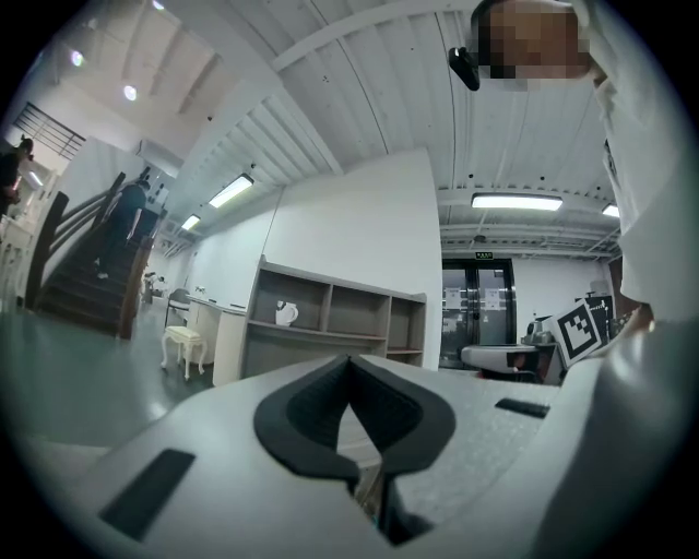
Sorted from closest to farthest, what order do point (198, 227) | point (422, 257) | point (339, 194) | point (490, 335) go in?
point (422, 257), point (339, 194), point (490, 335), point (198, 227)

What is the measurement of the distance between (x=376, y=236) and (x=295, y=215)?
3.761ft

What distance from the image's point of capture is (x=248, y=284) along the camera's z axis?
1.96 meters

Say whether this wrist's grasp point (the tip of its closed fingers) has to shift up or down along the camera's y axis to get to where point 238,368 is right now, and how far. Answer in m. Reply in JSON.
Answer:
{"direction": "down", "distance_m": 0.294}

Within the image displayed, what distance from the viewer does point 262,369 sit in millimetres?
653

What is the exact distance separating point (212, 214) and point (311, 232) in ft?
10.74

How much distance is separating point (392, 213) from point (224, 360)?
2013mm

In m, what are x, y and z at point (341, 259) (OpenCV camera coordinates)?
(-0.059, -0.154, 1.422)

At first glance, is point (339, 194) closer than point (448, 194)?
Yes

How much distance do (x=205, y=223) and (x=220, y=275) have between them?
2.36 m

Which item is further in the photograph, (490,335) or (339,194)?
(490,335)

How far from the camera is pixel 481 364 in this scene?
0.16 meters

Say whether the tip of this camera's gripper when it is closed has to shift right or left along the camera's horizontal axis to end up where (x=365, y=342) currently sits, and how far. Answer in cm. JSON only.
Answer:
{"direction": "right", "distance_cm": 8.5}

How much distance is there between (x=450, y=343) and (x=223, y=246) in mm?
5056

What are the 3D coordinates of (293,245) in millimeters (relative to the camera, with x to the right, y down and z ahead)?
(-611, -357, 1768)

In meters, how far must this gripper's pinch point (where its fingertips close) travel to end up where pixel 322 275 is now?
0.65

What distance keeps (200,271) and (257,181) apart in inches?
102.12

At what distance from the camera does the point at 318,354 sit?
763mm

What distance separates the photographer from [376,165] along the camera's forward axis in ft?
5.27

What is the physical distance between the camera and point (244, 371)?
57.6cm

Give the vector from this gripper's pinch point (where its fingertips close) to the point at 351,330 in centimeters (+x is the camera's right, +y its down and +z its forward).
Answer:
(0.9, 23.1, 73.9)

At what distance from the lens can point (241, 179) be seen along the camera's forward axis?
1.69 meters

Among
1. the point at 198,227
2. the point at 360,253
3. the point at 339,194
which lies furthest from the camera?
the point at 198,227

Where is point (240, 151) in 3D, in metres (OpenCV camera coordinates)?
(-1.415, -1.667, 1.625)

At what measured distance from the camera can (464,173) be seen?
1.58 metres

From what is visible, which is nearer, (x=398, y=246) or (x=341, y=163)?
(x=398, y=246)

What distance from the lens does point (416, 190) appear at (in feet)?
4.25
